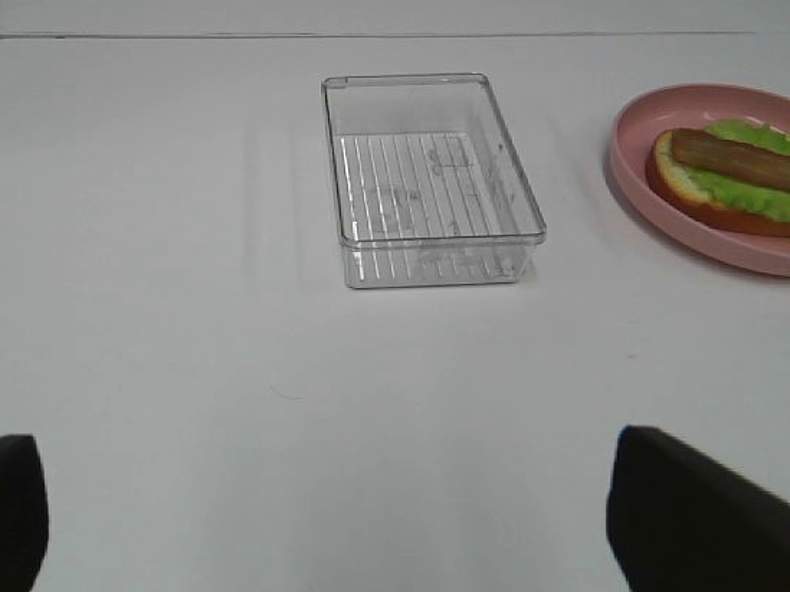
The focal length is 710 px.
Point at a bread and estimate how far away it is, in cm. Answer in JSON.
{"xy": [669, 180], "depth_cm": 52.7}
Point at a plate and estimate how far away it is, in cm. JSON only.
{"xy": [692, 105], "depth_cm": 60.3}
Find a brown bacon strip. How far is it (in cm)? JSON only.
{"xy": [698, 149], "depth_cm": 53.8}
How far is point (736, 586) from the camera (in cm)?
8.9
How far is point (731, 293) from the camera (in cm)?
48.6
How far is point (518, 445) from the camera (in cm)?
40.4
